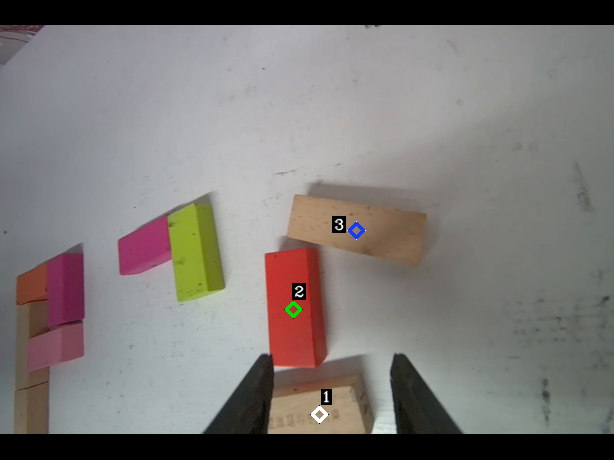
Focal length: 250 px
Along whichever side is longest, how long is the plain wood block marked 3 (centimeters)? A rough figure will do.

Physically, the plain wood block marked 3 is about 8 centimeters in length.

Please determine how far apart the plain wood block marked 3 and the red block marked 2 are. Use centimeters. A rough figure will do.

The real-world distance between the plain wood block marked 3 and the red block marked 2 is approximately 5 centimeters.

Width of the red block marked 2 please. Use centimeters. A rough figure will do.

Measured across, the red block marked 2 comes to 3 centimeters.

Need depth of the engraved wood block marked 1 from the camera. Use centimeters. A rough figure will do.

The engraved wood block marked 1 has a depth from the camera of 13 centimeters.

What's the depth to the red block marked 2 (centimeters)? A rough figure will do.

The estimated depth of the red block marked 2 from the camera is 14 centimeters.

